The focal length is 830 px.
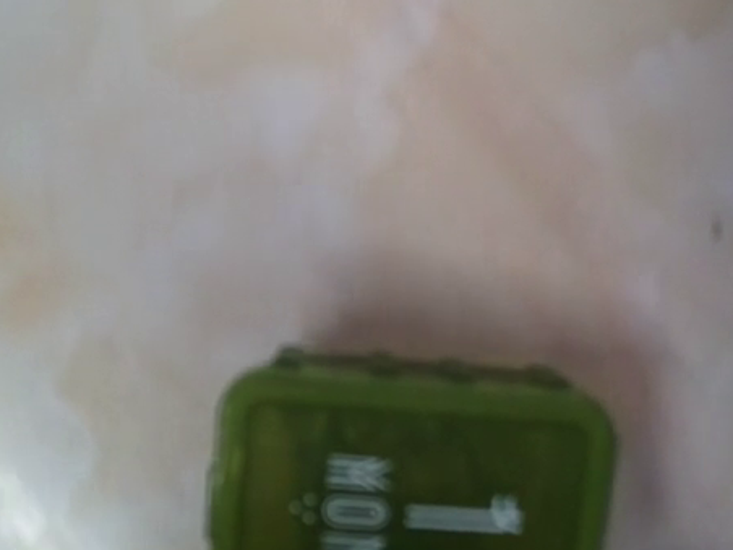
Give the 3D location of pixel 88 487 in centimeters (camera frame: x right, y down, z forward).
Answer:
(-3.6, 2.8, 10.3)

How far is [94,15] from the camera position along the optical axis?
9.9 centimetres

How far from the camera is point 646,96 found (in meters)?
0.104

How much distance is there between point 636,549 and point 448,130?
62 millimetres

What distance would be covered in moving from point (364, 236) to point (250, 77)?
0.024 metres

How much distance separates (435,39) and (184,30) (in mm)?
32

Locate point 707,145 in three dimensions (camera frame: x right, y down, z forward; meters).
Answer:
(0.046, -0.017, 0.105)

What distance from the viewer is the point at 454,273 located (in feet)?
0.342

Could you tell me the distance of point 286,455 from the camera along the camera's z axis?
0.080 m

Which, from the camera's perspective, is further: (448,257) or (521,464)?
(448,257)

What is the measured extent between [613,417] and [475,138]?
0.135 feet

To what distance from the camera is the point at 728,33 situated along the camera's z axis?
0.104m

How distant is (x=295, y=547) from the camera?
0.265ft

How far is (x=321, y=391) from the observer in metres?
0.080

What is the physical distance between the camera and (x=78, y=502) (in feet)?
0.339

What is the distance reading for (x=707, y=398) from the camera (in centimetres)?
10.8

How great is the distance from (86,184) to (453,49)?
0.049 metres

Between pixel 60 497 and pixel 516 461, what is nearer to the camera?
pixel 516 461

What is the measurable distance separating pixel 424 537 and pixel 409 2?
64 millimetres

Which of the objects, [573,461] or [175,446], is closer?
[573,461]

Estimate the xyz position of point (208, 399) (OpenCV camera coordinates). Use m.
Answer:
(-0.020, 0.016, 0.103)
